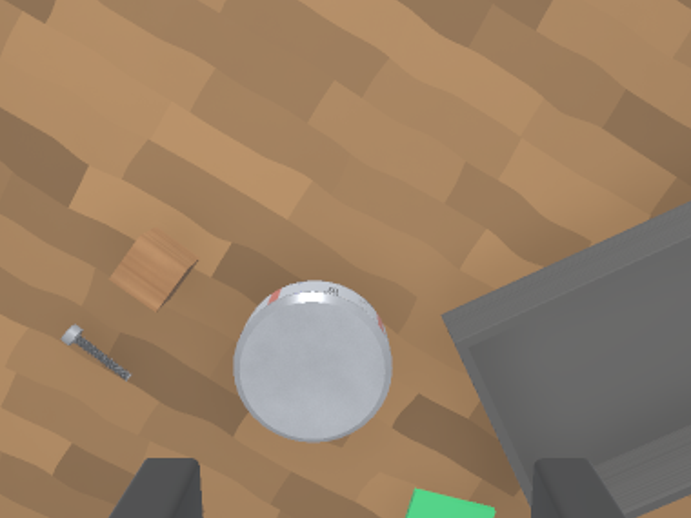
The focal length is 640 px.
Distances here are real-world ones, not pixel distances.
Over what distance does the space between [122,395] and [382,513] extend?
0.173m

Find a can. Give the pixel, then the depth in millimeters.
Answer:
(313, 362), 339 millimeters

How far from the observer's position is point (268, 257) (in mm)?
364

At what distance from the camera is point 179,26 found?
0.340 meters

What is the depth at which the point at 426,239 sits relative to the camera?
362mm

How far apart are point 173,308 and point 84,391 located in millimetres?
75

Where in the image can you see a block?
(153, 268)

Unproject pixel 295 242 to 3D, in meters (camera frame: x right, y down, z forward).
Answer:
(-0.028, -0.009, 0.362)

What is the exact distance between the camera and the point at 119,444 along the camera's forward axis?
1.266 feet

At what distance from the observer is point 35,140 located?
0.351 metres

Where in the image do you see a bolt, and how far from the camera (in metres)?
(93, 351), 0.367 metres

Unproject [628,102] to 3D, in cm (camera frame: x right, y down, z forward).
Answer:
(15.4, -8.5, 34.7)

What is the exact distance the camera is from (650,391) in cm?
37.6

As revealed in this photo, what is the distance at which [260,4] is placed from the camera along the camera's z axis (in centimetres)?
33.8

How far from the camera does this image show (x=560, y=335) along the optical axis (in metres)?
0.369

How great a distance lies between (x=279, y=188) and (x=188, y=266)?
6.5 cm

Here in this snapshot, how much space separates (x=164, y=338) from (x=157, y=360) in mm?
14
